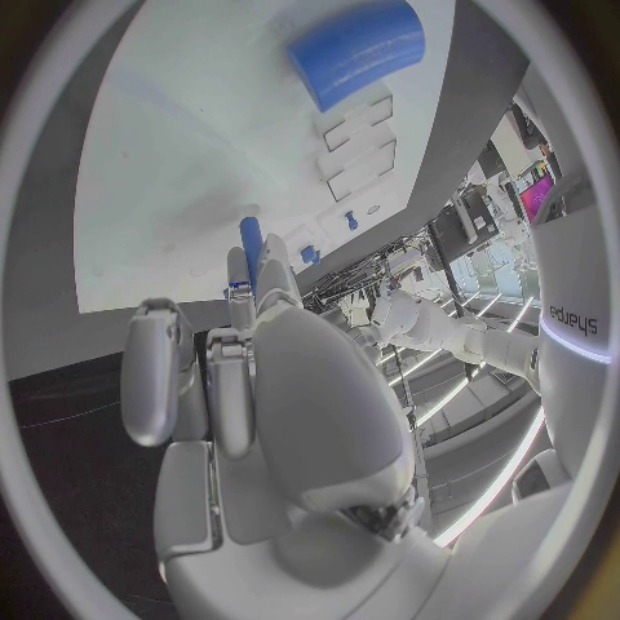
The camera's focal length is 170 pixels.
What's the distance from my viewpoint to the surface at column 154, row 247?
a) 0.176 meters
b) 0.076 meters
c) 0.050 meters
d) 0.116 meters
d
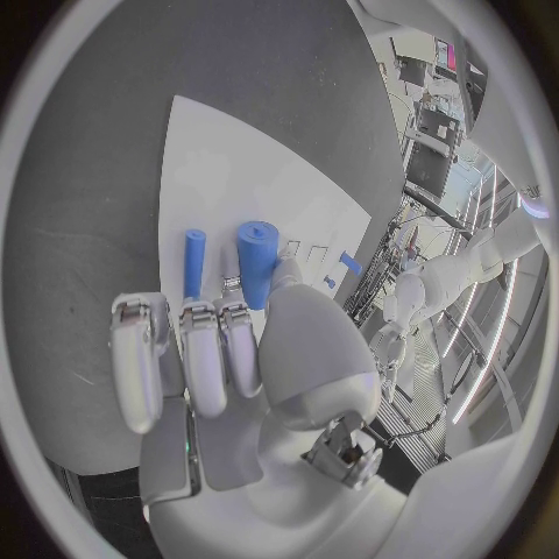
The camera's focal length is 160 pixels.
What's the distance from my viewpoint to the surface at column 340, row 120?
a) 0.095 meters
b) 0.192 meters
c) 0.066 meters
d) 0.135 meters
d
